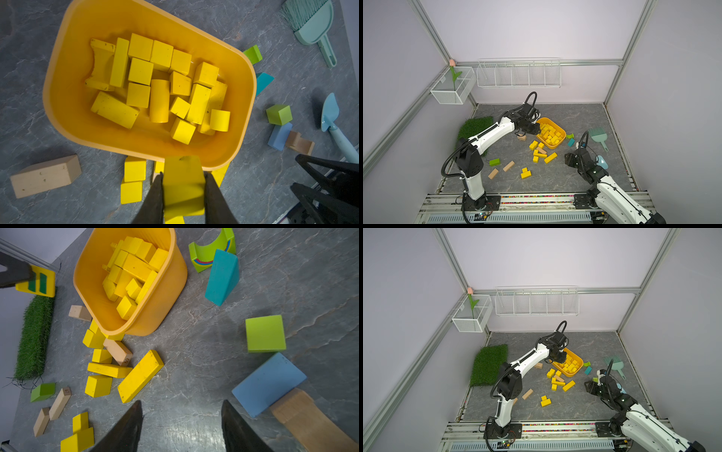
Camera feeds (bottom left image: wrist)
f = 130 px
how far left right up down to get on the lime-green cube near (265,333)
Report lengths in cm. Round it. 8 centimetres right and 4 centimetres up.
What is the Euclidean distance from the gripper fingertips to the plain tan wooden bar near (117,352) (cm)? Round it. approx 18 centimetres
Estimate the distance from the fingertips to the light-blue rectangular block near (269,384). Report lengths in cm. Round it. Around 9 centimetres to the light-blue rectangular block near (269,384).
